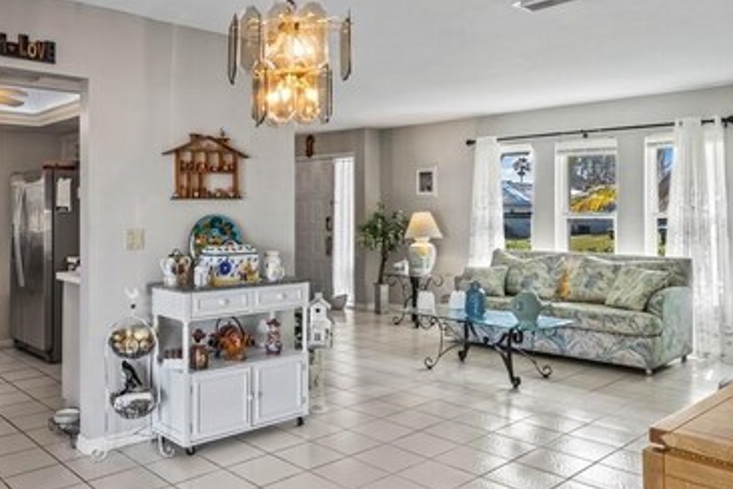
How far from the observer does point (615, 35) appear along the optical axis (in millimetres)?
4503

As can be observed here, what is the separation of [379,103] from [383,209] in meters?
2.28

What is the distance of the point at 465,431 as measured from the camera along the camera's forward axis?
4.18 m

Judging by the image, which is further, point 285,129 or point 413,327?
point 413,327

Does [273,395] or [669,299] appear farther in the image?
[669,299]

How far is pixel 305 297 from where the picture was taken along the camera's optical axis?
419 centimetres

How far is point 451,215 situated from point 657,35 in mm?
3975

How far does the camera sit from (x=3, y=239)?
6.11 meters

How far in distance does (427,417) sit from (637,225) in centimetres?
363

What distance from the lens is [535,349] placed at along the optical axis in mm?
6394

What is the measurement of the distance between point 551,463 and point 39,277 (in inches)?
177

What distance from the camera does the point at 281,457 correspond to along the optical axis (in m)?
3.61

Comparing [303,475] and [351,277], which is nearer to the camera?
[303,475]

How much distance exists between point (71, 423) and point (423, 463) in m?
2.12

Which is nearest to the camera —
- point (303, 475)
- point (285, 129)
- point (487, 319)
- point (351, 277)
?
point (303, 475)

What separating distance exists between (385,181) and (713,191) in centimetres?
391

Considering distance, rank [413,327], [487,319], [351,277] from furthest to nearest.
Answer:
[351,277], [413,327], [487,319]

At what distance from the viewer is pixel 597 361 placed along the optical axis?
6069mm

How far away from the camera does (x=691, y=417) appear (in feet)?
3.90

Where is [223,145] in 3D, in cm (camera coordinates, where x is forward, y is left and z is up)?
(410, 94, 64)

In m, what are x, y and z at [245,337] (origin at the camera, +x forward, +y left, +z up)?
(4.01, 0.77, -0.59)

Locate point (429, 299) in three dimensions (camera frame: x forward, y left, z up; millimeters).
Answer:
(6338, -576, -525)

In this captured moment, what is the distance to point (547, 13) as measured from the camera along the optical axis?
3.97 meters
